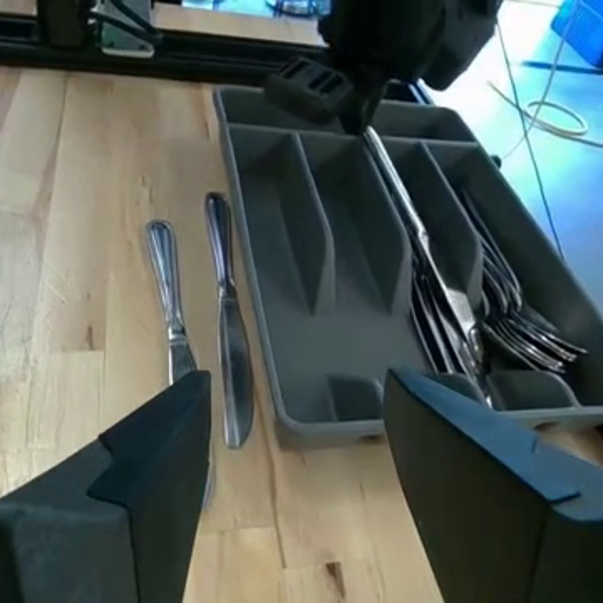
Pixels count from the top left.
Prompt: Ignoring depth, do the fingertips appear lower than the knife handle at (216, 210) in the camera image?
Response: Yes.

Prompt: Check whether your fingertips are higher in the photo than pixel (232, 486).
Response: Yes.

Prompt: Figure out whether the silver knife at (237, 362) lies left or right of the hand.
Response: Left.

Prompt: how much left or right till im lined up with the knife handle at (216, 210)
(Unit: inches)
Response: 1.6 inches to the left.

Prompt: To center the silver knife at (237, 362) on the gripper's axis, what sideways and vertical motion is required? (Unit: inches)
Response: 0.8 inches to the left, then 3.9 inches down.

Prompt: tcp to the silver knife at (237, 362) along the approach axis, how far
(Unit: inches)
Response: About 8.4 inches.

